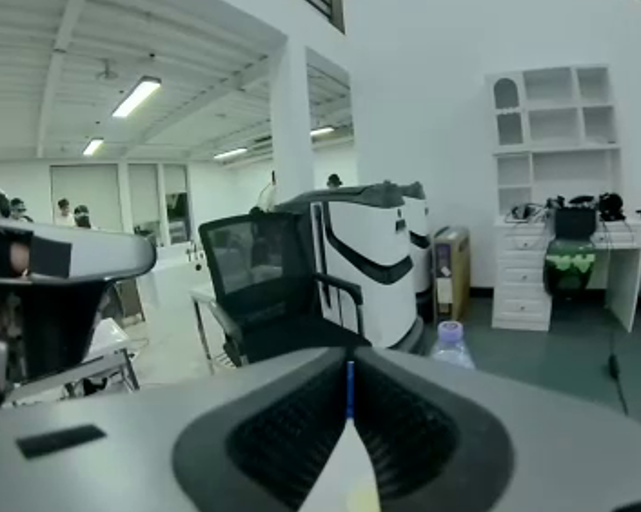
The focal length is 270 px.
I want to know how far pixel (287, 19) is from the camera. Use feet.
Answer: 5.6 feet.
I want to know how far pixel (276, 106) is from the camera. Use feet.
Answer: 6.3 feet.
I want to know how far pixel (187, 238) is from the camera. Use feet.
Answer: 19.6 feet.
I want to know how far pixel (120, 333) is from the camera. Use feet.
Answer: 4.0 feet.
I want to know how far pixel (324, 204) is from the camera. Use feet.
Answer: 4.4 feet.
I want to know how far pixel (140, 374) is from the camera. Use feet.
Answer: 6.7 feet.
For this image, determine the depth of pixel (433, 222). Use feet.
Answer: 7.5 feet.
